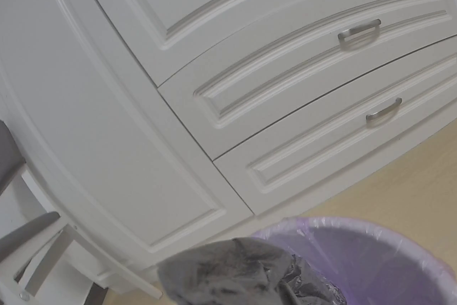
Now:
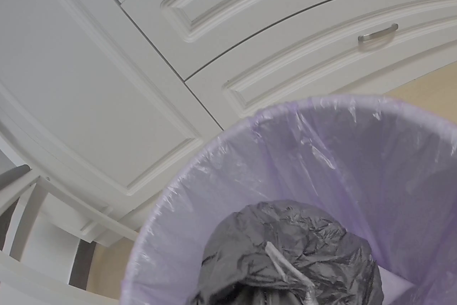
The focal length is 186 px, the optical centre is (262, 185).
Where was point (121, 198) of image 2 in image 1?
[143, 254]
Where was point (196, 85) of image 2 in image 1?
[223, 165]
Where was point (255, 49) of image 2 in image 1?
[276, 135]
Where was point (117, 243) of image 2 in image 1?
[130, 292]
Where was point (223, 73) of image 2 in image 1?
[247, 155]
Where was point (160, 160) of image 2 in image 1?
[184, 226]
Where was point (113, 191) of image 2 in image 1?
[137, 247]
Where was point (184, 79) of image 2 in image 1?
[212, 159]
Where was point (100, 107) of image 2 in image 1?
[134, 174]
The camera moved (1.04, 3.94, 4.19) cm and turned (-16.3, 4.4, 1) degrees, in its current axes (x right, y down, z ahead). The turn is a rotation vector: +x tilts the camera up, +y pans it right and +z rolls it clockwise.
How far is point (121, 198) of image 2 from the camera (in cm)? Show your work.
Match in image 1: (143, 254)
Lens distortion: too large to triangulate
Depth by eye ~ 47.6 cm
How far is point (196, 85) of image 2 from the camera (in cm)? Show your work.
Match in image 1: (223, 165)
Lens distortion: too large to triangulate
Depth by eye ~ 31.6 cm
